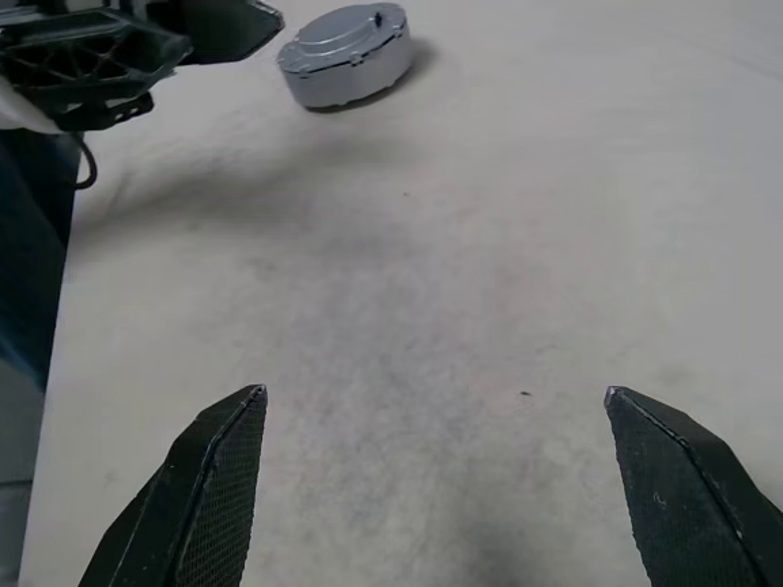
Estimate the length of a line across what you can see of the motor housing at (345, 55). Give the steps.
Physical size ≈ 7.8 cm
Endpoints: (283, 77), (409, 34)
Size in pixels = √((409 - 283)² + (77 - 34)²) = 133 px
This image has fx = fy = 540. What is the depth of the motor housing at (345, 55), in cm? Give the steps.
Distance from the camera = focal length · physical size / size in pixels = 540 · 7.8 / 133 = 31.7 cm
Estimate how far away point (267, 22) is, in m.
0.220
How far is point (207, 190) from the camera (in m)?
0.299
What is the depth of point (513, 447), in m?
0.150
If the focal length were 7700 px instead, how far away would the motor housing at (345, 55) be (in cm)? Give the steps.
Distance from the camera = focal length · physical size / size in pixels = 7700 · 7.8 / 133 = 451.6 cm
